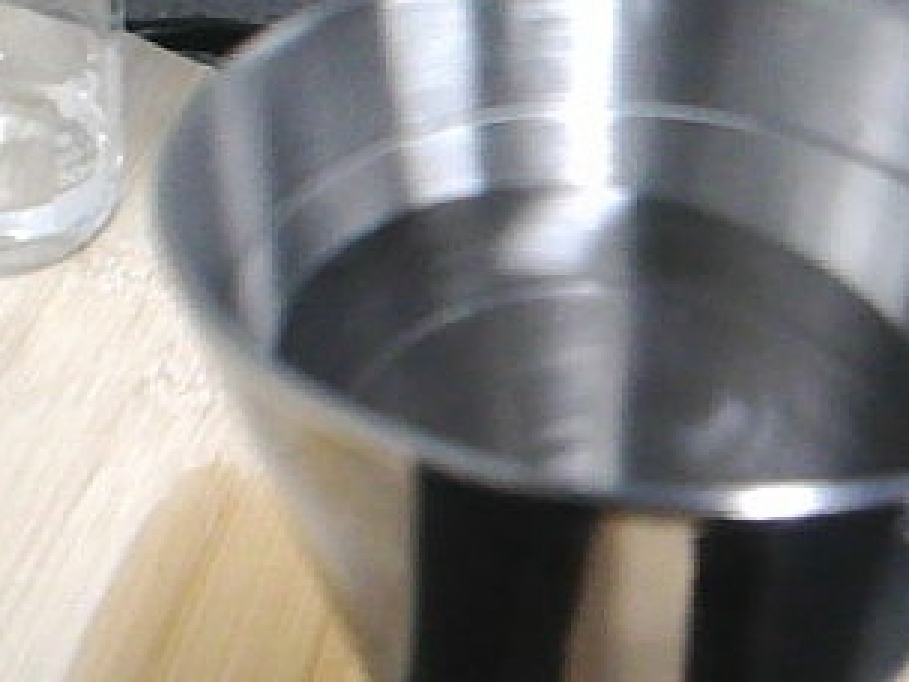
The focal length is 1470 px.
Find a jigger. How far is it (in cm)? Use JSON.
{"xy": [665, 318], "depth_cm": 10.8}
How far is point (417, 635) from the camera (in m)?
0.067
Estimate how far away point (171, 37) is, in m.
0.317
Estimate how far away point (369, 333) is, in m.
0.098
